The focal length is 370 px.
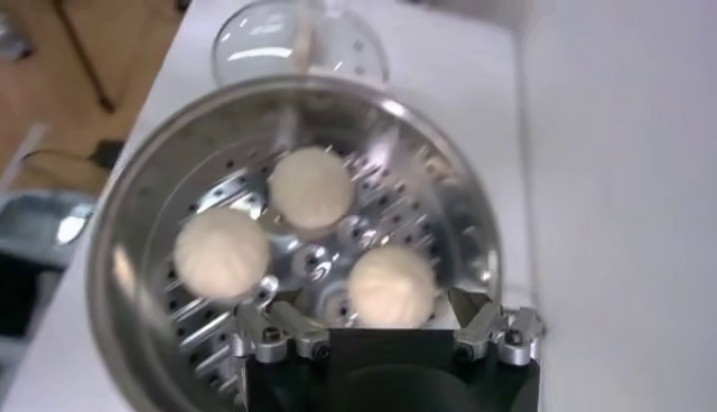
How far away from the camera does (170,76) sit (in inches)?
21.90

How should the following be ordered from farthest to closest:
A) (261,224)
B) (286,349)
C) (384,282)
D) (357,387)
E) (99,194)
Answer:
(99,194)
(261,224)
(384,282)
(286,349)
(357,387)

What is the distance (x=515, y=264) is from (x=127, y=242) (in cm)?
48.4

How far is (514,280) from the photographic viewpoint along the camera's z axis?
52.6cm

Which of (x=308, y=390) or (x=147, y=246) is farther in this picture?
(x=147, y=246)

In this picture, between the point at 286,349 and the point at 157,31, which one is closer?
the point at 286,349

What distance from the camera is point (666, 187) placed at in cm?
36.2

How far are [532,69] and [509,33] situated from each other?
10.4 centimetres

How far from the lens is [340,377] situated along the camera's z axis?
0.440 ft

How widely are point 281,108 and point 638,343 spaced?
0.42 meters

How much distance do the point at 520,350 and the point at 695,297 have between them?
11.33 inches

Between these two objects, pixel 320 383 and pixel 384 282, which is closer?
pixel 320 383

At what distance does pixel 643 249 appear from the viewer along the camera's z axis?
374 millimetres

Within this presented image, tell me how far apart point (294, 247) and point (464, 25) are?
1.929 feet

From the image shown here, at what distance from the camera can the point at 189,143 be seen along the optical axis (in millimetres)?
315

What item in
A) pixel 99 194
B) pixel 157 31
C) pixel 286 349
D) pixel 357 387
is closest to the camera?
pixel 357 387

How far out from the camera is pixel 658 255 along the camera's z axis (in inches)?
14.01

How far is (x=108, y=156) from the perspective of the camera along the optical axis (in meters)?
1.23

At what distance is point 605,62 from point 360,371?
1.768 feet

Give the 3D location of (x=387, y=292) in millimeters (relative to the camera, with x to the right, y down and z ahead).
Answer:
(19, 68, 293)

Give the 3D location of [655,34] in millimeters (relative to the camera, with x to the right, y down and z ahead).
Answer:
(331, -196, 411)

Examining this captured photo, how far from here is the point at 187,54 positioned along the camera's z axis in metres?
0.57

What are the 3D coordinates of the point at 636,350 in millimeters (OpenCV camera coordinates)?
(272, 142, 360)
